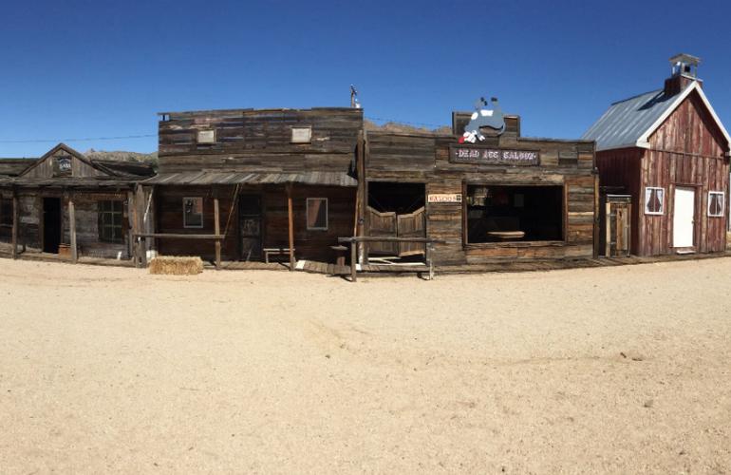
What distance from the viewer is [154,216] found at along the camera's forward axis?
51.5ft

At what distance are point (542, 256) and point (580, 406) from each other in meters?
11.5

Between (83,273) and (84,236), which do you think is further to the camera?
(84,236)

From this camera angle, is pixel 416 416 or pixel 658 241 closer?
pixel 416 416

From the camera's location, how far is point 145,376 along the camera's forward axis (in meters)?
5.19

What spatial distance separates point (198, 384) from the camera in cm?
502

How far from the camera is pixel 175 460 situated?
3549 millimetres

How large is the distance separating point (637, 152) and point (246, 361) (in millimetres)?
16477

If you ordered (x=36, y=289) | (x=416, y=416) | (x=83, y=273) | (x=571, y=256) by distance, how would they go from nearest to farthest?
(x=416, y=416)
(x=36, y=289)
(x=83, y=273)
(x=571, y=256)

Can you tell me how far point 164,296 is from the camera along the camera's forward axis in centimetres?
976

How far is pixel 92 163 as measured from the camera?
1653 centimetres

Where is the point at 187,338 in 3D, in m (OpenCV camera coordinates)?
(-2.56, 1.45, 6.69)

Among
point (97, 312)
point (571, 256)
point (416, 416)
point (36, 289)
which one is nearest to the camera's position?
point (416, 416)

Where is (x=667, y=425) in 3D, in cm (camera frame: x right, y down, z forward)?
(271, 168, 417)

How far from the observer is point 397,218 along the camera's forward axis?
1427 centimetres

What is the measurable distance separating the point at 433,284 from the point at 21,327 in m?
8.49

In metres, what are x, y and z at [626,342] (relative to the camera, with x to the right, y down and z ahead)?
(3.73, 1.50, 6.66)

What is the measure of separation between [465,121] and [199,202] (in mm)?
9178

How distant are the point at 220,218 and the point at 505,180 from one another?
31.0 feet

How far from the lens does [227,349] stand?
6254mm

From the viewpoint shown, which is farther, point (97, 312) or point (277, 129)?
point (277, 129)

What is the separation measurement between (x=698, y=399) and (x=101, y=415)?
580 cm

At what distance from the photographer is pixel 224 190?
50.5 feet
